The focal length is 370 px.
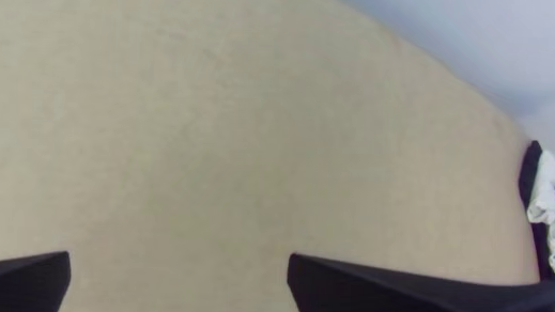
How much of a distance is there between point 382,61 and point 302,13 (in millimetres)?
122

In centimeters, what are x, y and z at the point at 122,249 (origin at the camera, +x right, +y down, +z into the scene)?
(-10.5, 6.6, 23.3)

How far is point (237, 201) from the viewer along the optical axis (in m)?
0.290

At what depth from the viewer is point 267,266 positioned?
0.944 feet

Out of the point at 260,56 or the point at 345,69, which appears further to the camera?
the point at 345,69

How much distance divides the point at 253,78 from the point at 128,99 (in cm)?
11.7

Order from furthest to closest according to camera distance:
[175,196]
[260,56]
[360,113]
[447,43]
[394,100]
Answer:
[447,43] → [394,100] → [360,113] → [260,56] → [175,196]

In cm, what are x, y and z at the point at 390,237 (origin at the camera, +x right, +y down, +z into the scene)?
(12.1, 8.2, 36.7)

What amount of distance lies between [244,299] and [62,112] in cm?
19.9

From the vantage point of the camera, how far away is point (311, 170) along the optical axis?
0.336 meters

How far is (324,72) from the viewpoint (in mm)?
383

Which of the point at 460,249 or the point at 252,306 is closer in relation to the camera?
the point at 252,306

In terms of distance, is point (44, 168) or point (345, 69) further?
point (345, 69)

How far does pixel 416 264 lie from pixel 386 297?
349 millimetres

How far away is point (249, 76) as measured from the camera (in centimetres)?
33.1

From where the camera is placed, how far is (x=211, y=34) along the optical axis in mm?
323

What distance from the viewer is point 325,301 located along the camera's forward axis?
92mm

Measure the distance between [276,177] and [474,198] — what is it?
0.342 meters

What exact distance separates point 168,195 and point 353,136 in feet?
0.666

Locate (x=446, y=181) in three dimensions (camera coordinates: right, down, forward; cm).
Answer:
(22.6, 3.0, 45.1)

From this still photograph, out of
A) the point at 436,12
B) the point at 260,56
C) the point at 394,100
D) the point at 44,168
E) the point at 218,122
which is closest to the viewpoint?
the point at 44,168

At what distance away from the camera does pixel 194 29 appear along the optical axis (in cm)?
31.6

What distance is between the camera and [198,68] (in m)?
0.305
